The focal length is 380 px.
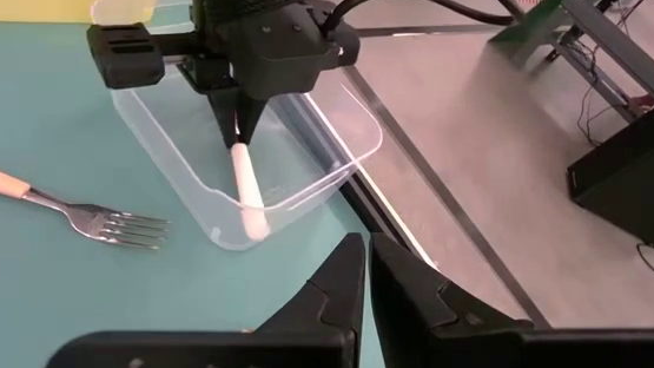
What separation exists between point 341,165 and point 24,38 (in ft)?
0.928

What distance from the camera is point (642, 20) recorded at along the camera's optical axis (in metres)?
2.926

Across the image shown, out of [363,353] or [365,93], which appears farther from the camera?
[365,93]

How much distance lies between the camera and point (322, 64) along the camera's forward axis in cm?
23.7

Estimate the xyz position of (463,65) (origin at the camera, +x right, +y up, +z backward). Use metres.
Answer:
(0.853, 0.737, -2.358)

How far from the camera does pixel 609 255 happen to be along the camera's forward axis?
1.846 meters

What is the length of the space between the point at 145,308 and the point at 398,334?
0.214 meters

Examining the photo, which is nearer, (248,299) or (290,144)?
(248,299)

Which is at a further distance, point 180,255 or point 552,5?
point 552,5

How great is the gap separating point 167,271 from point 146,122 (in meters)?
0.105

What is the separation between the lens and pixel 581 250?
1.788m

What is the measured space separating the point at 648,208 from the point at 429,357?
239.1 cm

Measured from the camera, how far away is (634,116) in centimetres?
222.2

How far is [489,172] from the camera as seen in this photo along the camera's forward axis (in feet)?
6.102

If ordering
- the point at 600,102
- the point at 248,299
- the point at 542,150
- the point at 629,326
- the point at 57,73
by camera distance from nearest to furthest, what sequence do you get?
the point at 248,299, the point at 57,73, the point at 629,326, the point at 542,150, the point at 600,102

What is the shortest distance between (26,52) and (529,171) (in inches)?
83.93

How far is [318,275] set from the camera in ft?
0.255

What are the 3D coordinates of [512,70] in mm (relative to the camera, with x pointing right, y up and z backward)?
(1265, 777, -2571)

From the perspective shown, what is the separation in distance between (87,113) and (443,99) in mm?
1988

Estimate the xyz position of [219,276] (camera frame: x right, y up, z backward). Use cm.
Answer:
(-7.5, -6.5, -27.1)

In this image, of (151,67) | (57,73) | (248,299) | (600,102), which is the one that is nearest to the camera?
(151,67)

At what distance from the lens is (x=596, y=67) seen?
2.392m

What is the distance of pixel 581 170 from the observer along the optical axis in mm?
1995
